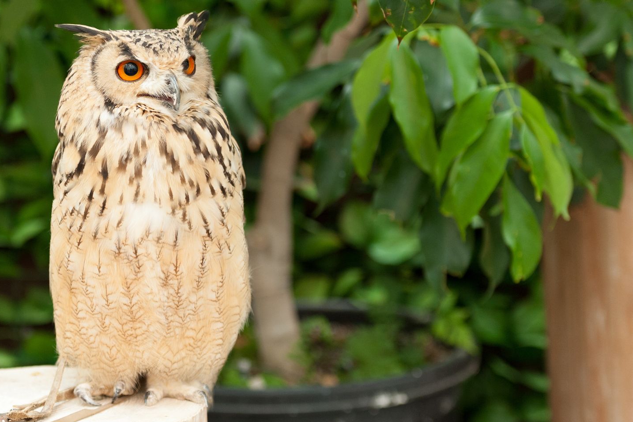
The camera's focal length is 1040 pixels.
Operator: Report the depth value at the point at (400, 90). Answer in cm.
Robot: 115.9 centimetres
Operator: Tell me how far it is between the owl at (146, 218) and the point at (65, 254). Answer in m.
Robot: 0.113 metres
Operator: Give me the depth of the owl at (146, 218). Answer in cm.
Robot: 109.7 centimetres
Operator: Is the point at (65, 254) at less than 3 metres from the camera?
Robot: yes
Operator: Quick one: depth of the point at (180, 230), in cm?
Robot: 110.9 centimetres
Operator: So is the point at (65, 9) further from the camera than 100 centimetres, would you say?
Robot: yes
